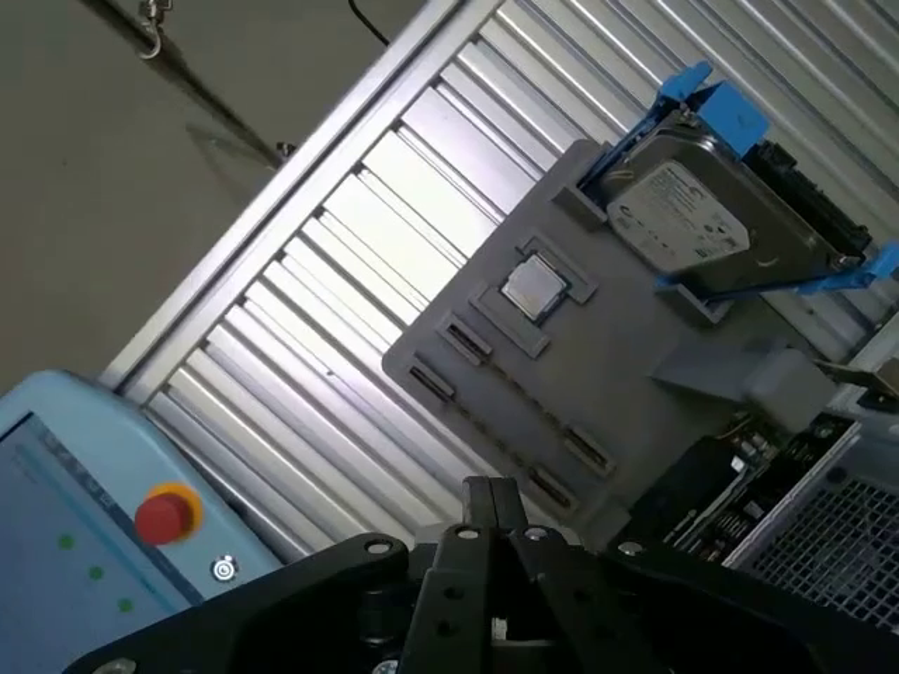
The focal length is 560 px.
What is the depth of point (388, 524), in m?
0.383
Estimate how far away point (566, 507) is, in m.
0.360
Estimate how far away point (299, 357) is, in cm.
37.8
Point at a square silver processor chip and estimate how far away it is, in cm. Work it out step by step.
Location: (535, 288)
Endpoints: (515, 306), (553, 268)
Apparent span = √((553 - 515)² + (306 - 268)²) = 54 px
True span ≈ 3.5 cm
Distance from the camera = focal length · true span / apparent span = 560 · 3.5 / 54 = 36.3 cm
